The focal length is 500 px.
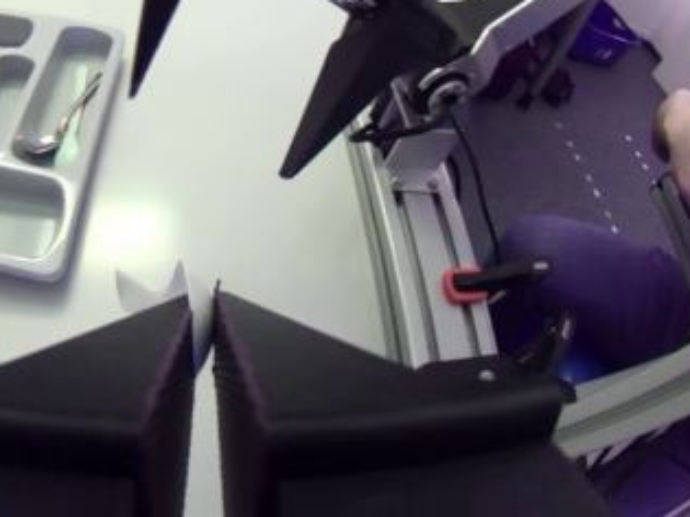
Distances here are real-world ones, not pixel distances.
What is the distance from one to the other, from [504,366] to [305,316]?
0.548 ft

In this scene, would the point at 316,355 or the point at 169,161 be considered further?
the point at 169,161

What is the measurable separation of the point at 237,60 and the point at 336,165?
169mm

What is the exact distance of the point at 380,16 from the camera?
0.628ft

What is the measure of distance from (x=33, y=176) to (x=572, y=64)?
8.766 feet

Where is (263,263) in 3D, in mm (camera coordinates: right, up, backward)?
(-66, -5, -403)

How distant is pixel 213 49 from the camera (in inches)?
19.82

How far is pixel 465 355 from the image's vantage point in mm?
384

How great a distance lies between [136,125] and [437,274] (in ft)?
0.99

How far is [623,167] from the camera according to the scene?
2.02 metres

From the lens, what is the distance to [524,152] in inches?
70.46

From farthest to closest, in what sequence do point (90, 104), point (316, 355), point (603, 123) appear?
point (603, 123) > point (90, 104) > point (316, 355)

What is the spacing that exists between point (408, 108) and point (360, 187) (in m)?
0.09

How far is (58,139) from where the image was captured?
37.1cm

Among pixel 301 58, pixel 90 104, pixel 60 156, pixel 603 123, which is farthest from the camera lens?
pixel 603 123

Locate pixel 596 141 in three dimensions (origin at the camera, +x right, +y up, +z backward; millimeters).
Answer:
(1185, 460, -2033)

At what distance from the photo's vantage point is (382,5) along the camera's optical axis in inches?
7.56

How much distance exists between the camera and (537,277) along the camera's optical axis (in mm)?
411

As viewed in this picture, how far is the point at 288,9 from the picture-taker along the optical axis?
1.923 feet

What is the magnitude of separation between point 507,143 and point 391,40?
1.73 m

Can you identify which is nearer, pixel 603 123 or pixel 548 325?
pixel 548 325

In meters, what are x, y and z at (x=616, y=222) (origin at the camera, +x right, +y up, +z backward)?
(1.114, 0.090, -1.798)

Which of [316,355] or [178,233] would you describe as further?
[178,233]
